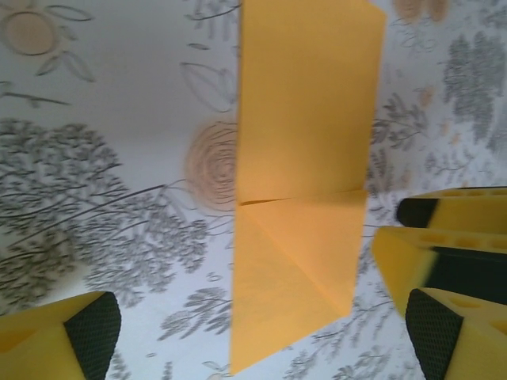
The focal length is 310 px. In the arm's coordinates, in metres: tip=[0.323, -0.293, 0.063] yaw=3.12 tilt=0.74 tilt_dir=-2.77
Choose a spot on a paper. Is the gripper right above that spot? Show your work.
Paper: pixel (310, 65)
Where the gripper would land: (189, 257)
Error right in the image ≈ 0.069 m
Error up in the image ≈ 0.084 m
Image right, in the arm's axes = (cos(yaw), sin(yaw)) = (cos(3.12), sin(3.12)) = (-1.000, 0.022)
Image up, in the arm's axes = (-sin(yaw), cos(yaw)) = (-0.022, -1.000)
Move = error right × image right + error up × image up = 0.069 × (-1.000, 0.022) + 0.084 × (-0.022, -1.000) = (-0.071, -0.082) m
New position = tip + move = (0.323, -0.293) + (-0.071, -0.082) = (0.252, -0.375) m
Length of the move = √((-0.071)² + (-0.082)²) = 0.108 m
Lined up (within 0.02 m)? 0.108 ≥ 0.02, so no
